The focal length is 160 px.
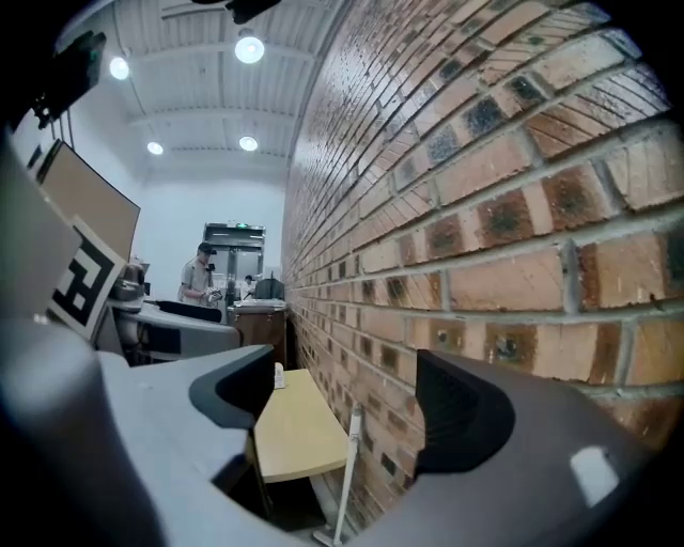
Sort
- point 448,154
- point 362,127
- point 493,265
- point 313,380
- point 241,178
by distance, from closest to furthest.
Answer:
1. point 493,265
2. point 448,154
3. point 362,127
4. point 313,380
5. point 241,178

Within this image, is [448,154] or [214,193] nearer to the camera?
[448,154]

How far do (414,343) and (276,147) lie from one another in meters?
6.468

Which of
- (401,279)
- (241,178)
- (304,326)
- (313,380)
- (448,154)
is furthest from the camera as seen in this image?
(241,178)

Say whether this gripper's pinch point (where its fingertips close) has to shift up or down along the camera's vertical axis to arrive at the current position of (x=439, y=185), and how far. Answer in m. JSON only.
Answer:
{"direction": "up", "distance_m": 0.161}

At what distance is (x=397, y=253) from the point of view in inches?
9.72

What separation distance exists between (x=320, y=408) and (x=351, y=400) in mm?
242

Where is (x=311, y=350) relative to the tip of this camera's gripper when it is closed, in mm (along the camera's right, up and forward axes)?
(-160, -347, 647)

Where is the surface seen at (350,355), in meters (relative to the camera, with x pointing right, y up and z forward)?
(0.013, -0.211, 0.378)

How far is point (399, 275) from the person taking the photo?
0.241 meters

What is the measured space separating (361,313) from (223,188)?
6.207m

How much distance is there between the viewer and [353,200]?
0.393 m

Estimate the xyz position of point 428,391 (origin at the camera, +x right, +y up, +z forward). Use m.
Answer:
(0.040, -0.058, 0.062)

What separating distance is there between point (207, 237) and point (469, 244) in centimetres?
590.9

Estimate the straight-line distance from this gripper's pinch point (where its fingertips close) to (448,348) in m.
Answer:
0.140

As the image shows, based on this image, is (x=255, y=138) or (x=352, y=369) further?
(x=255, y=138)

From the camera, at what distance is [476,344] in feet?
0.423

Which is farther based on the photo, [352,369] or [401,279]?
[352,369]

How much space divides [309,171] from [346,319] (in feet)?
3.463

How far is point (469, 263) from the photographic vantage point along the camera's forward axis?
0.143 meters

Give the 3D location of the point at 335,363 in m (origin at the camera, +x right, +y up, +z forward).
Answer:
(-0.031, -0.289, 0.463)

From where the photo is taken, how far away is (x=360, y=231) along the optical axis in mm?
354

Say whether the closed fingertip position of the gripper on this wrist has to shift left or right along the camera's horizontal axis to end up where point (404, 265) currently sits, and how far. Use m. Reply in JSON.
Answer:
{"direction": "right", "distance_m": 0.096}

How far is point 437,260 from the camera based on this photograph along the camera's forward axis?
18.0 cm

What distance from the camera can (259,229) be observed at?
472.6 centimetres

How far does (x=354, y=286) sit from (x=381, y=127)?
36.6 centimetres

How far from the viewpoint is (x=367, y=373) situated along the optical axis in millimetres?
304
